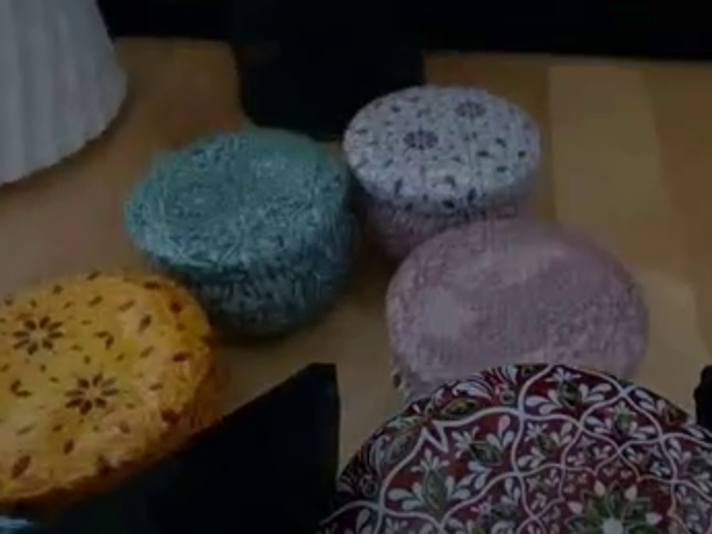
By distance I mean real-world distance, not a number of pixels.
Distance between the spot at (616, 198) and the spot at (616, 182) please 1.0 centimeters.
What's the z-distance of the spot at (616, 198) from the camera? 24.2 centimeters.
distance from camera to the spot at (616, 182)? 24.9 centimeters.
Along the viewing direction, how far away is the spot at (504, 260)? 16.3 centimeters.
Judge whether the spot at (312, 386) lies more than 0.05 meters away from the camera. Yep.
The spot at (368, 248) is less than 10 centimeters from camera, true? Nope.
